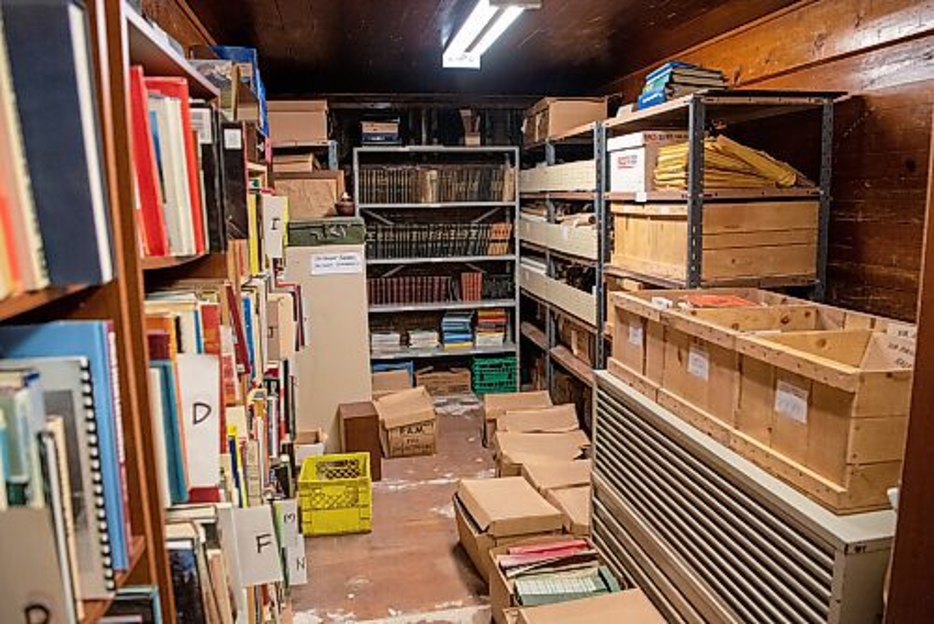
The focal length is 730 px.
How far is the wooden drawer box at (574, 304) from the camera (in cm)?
428.5
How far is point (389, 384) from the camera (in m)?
5.039
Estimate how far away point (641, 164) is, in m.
3.263
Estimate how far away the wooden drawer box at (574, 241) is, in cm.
422.3
